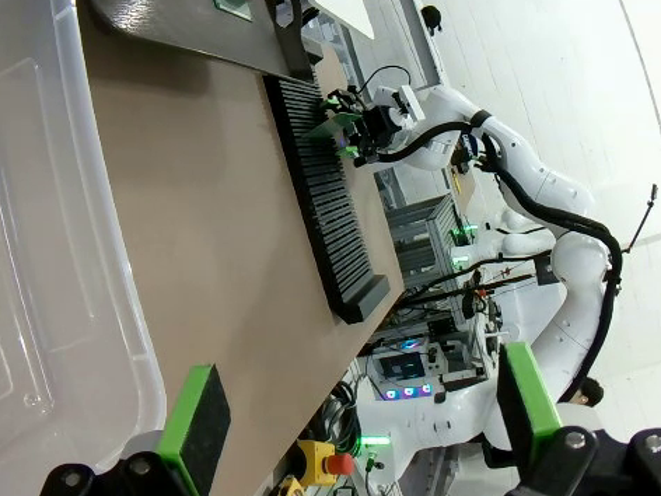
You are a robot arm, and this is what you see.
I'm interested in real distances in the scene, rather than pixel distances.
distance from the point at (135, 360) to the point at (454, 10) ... 4358 mm
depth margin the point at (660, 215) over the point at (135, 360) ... 3514 mm
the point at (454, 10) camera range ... 3926 mm
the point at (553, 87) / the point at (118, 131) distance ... 4172 mm
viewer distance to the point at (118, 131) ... 443 mm
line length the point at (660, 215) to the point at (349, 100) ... 4032 mm
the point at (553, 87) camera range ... 3842 mm
